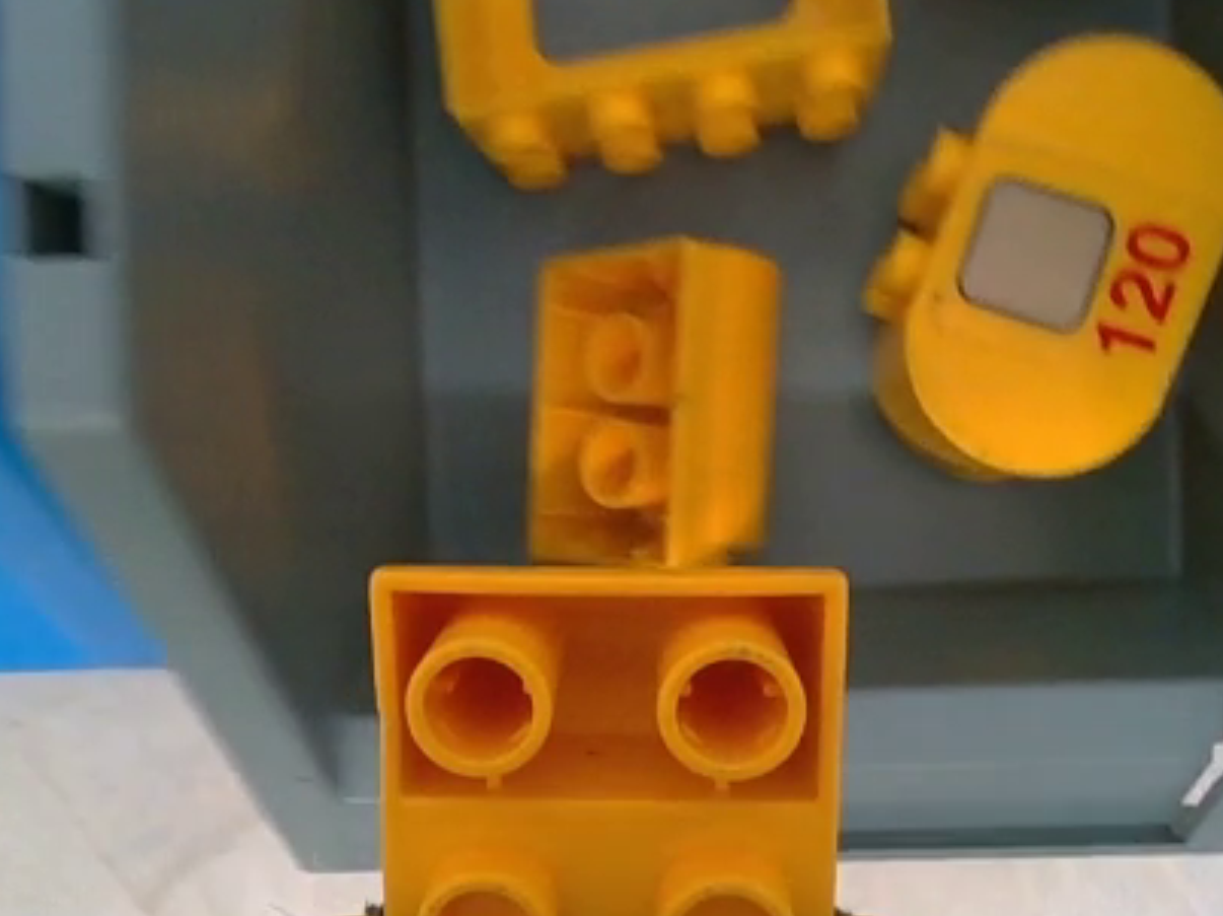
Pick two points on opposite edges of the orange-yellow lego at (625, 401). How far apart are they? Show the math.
Real span: about 3.7 cm
Endpoints: (533, 397), (770, 408)
Span in pixels = sqrt((770 - 533)^2 + (408 - 397)^2) = 237 px
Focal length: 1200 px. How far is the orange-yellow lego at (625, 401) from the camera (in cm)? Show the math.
Depth = focal length * real span / span in pixels = 1200 * 3.7 / 237 = 18.7 cm
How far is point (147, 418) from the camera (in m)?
0.101
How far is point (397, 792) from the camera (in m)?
0.081
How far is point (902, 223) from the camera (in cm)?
19.9
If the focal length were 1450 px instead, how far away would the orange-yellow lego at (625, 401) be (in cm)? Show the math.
Depth = focal length * real span / span in pixels = 1450 * 3.7 / 237 = 22.6 cm
